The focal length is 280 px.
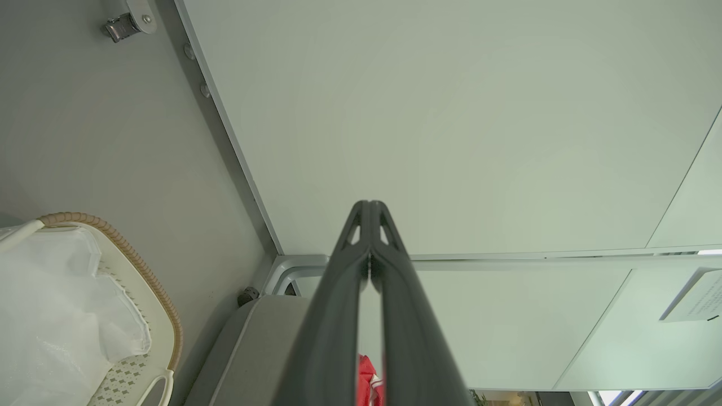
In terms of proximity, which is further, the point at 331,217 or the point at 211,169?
the point at 331,217

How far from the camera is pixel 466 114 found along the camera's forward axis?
0.616 m

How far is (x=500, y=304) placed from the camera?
3.173 ft

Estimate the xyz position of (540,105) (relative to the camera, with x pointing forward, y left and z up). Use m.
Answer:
(0.582, -0.385, 0.190)

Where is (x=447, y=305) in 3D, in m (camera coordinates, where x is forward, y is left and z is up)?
(1.008, -0.315, -0.414)

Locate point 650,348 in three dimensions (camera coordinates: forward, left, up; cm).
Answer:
(102.0, -115.6, -62.2)

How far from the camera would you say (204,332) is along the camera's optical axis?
66.3 centimetres

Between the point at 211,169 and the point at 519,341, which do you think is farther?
the point at 519,341

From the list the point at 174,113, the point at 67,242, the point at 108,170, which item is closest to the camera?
the point at 67,242

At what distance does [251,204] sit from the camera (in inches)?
35.36

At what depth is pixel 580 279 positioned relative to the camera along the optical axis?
33.88 inches

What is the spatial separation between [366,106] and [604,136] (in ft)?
1.771

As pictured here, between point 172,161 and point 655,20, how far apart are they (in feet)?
3.302

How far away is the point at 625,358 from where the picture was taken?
107.7cm

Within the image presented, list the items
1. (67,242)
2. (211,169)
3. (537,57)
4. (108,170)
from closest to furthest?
(67,242), (108,170), (537,57), (211,169)

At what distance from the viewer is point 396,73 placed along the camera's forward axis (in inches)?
23.02

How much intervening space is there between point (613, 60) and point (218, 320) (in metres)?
1.080

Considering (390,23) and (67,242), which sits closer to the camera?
(67,242)

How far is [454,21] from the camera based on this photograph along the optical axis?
0.518 m

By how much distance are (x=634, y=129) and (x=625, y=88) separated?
0.339 ft

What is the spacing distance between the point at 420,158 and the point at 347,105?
8.71 inches

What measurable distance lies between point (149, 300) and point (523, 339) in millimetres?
1250

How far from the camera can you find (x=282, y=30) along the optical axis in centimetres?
56.0
